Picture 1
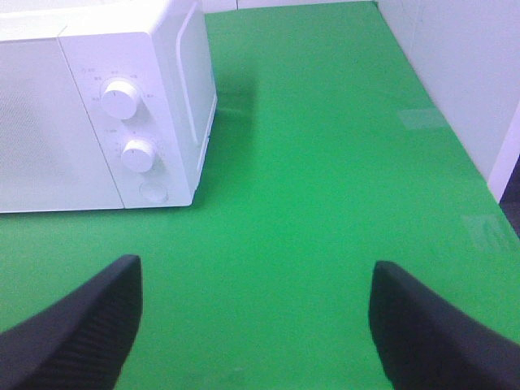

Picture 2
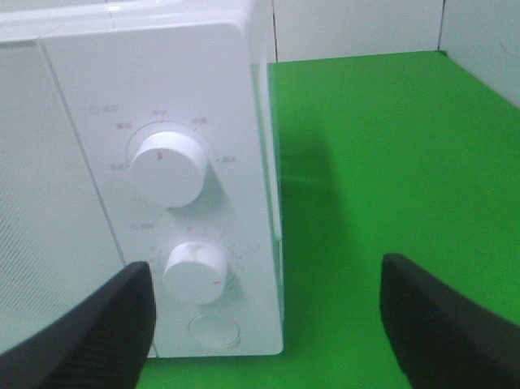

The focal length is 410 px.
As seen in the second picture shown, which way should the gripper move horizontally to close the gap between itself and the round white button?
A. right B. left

B.

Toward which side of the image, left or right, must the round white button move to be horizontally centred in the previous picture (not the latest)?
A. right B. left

A.

